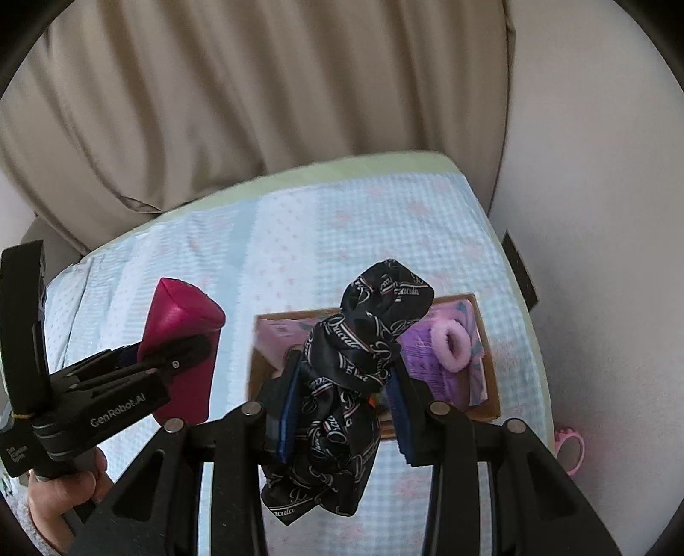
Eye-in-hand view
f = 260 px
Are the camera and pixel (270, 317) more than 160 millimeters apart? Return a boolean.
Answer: True
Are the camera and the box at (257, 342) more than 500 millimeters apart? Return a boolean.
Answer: False
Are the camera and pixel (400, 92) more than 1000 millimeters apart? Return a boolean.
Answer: False
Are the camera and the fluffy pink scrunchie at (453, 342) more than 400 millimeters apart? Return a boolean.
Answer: False
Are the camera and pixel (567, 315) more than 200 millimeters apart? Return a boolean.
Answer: True
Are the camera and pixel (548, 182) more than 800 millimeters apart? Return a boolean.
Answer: False
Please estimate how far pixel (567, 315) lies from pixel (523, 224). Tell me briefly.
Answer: Approximately 284 millimeters.
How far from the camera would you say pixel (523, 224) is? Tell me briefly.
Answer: Somewhere near 581 millimeters.
